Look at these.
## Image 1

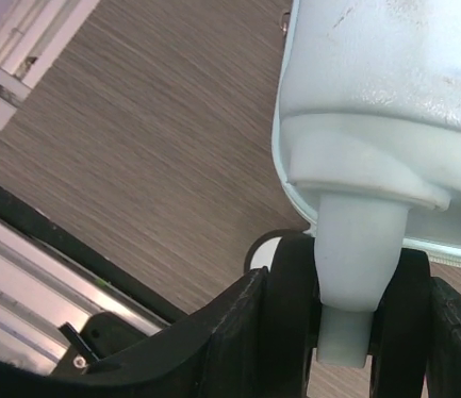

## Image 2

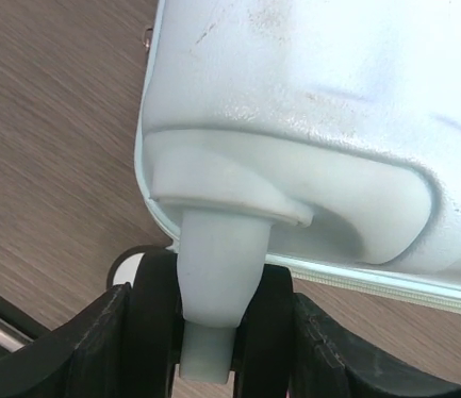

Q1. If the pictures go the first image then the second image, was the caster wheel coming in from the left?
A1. no

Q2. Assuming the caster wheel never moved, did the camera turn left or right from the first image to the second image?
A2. right

